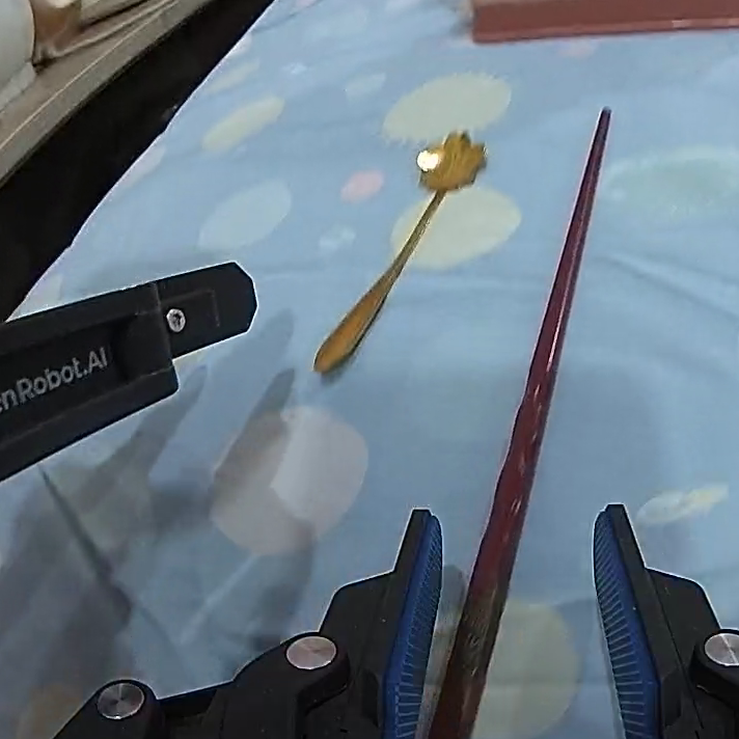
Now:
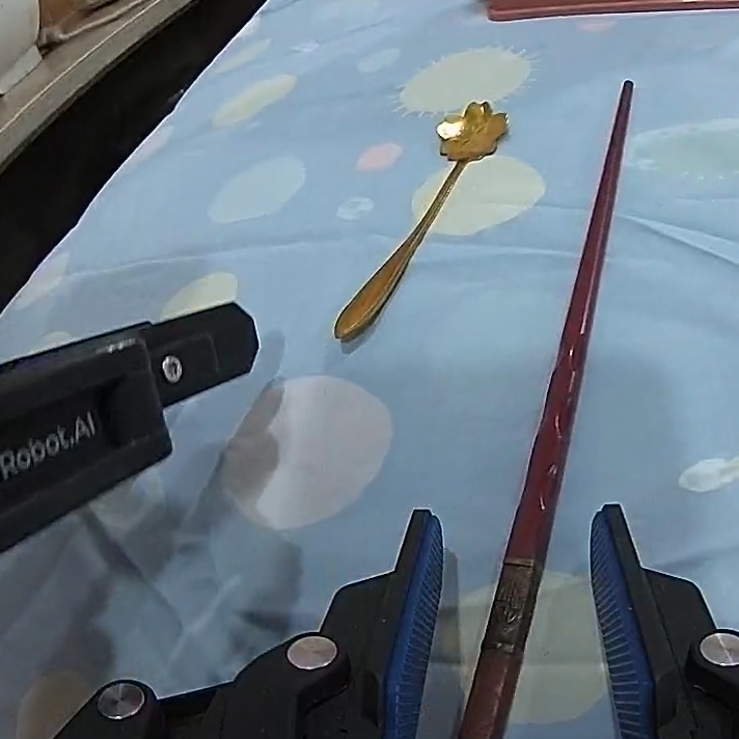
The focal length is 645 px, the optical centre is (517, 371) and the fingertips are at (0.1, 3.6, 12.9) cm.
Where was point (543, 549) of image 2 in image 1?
[505, 579]
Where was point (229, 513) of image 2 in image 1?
[214, 536]
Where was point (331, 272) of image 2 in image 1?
[313, 303]
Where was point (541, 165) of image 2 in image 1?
[517, 196]
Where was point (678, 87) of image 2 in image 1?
[656, 114]
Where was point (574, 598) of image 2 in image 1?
[539, 622]
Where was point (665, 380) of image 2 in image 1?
[628, 414]
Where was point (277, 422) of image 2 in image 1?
[260, 451]
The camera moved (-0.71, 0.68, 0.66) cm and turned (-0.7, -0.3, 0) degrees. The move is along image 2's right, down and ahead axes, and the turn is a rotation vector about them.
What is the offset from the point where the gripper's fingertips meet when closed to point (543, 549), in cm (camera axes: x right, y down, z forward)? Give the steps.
In image 1: (505, 579)
Lens distortion: small
Without the rotation = (505, 579) rotated by (0.7, 0.3, 0) degrees = (508, 570)
Parallax in x = 508 − 543 = -35 px
Pixels from centre = 508 − 517 = -9 px
Depth = (focal length × move right − pixels from centre × move ahead) / parallax = (645 × (-0.71) − (-9) × 0.66) / (-35) = (-457.95 − (-5.94)) / (-35) = -452.01 / (-35) = 12.9 cm
Right of the camera = (x − centre x) × depth / focal length = (543 − 517) × 12.9 / 645 = 0.5 cm
Down from the camera = (y − centre y) × depth / focal length = (549 − 371) × 12.9 / 645 = 3.6 cm
Offset = (right, down, depth) − fingertips = (0.5, 3.6, 12.9) − (0.1, 3.6, 12.9) = (0.4, 0.0, 0.0) cm
Between the fingers? yes
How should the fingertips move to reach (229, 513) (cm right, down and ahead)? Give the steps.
In image 1: (214, 536)
Lens distortion: too large to triangulate
Depth ≈ 15.4 cm
Right of the camera ≈ -7.5 cm
Down from the camera ≈ 3.7 cm
Offset = (right, down, depth) − fingertips = (-7.5, 3.7, 15.4) − (0.1, 3.6, 12.9) = (-7.6, 0.1, 2.5) cm
Between the fingers? no
